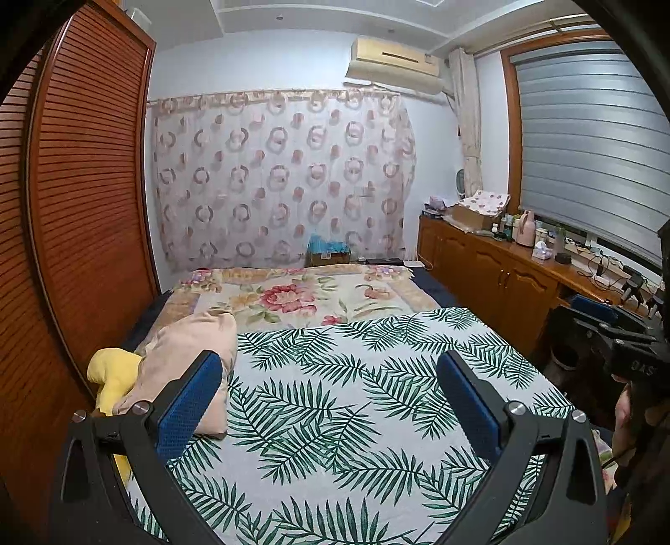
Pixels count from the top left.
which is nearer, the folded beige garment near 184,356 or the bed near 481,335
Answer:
That would be the folded beige garment.
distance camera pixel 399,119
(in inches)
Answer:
I'd say 73.0 inches.
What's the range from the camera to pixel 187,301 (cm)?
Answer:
Approximately 104.7 centimeters.
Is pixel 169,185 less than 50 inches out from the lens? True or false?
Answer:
False.
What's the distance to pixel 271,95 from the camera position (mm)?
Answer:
Roughly 1619 millimeters.
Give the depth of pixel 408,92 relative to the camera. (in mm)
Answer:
Looks like 1759 millimeters.
